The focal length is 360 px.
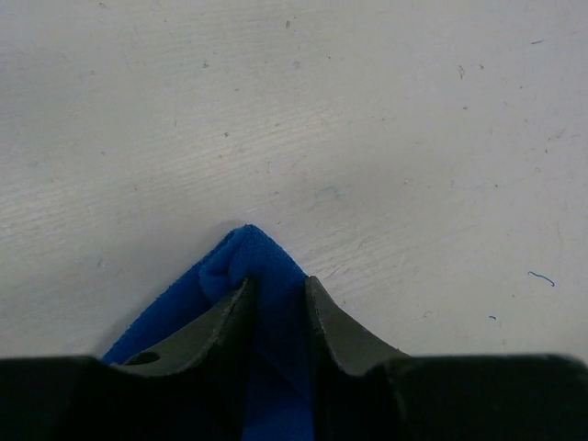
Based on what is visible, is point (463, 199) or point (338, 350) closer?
point (338, 350)

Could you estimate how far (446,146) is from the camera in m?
0.195

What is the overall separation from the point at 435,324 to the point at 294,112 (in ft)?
0.439

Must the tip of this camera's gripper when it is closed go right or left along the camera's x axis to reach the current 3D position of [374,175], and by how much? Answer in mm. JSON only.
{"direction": "right", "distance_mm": 46}

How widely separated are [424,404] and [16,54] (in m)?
0.173

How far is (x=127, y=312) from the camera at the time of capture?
0.476 ft

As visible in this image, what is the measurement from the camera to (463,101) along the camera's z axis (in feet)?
0.651

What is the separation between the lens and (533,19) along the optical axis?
214mm

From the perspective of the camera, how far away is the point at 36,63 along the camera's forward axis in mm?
134

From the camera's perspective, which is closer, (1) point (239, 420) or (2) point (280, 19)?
(1) point (239, 420)

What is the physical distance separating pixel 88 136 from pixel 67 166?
1.4 centimetres

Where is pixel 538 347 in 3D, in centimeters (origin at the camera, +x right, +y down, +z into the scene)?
(14.8, 7.7, 21.9)

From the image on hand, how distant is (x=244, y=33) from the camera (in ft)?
0.522

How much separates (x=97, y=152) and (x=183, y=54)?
2.14 inches

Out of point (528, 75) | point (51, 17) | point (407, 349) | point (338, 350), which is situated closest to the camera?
point (338, 350)

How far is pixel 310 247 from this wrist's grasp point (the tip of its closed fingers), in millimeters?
29

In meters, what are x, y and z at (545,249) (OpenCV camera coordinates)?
(0.152, 0.016, 0.220)

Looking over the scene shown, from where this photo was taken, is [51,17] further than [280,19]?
No

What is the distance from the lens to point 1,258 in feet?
0.431

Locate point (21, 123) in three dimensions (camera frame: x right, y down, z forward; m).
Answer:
(-0.105, -0.038, 0.133)

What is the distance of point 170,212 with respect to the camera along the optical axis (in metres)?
0.150

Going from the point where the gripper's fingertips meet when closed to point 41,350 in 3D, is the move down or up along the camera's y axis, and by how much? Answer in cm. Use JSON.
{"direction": "down", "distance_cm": 2.4}

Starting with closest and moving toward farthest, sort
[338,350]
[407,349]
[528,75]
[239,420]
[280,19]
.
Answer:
1. [338,350]
2. [239,420]
3. [280,19]
4. [407,349]
5. [528,75]

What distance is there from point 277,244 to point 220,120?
0.196ft

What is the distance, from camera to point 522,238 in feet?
0.701

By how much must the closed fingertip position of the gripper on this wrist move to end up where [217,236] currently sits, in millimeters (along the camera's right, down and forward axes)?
(-28, -19, 8)

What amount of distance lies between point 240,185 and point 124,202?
0.048 meters
